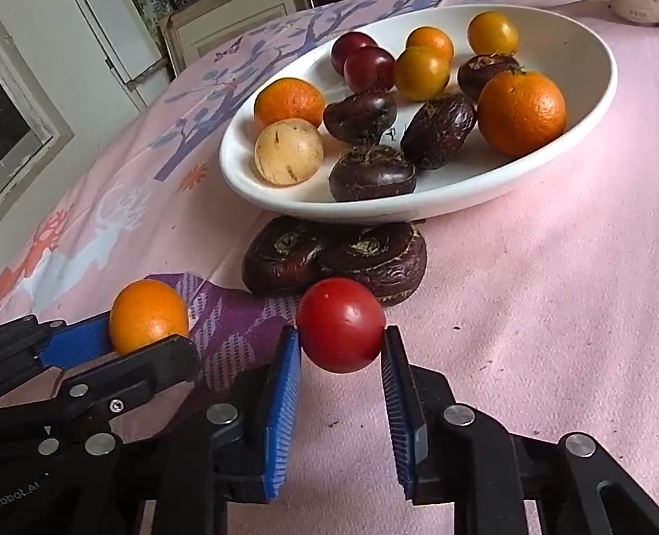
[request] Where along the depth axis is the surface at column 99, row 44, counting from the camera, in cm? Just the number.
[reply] 111.7
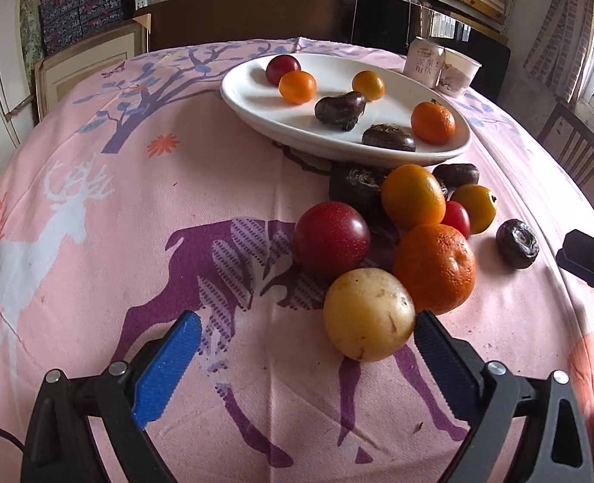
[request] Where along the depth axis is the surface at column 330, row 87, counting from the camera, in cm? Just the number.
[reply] 28.5
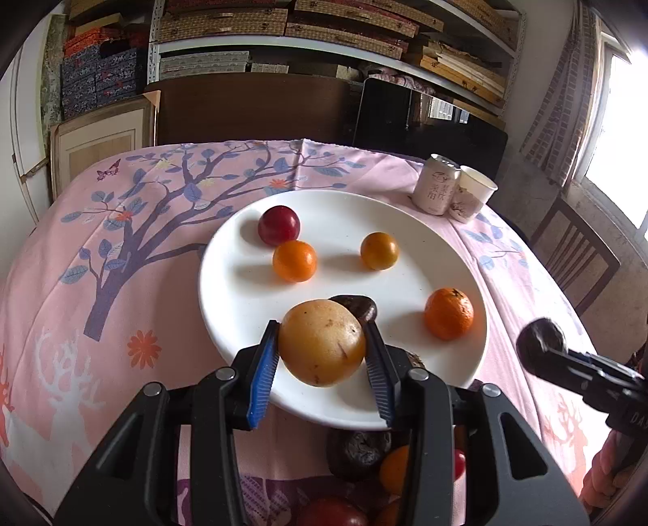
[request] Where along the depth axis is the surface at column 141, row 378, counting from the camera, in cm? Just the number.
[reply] 13.2
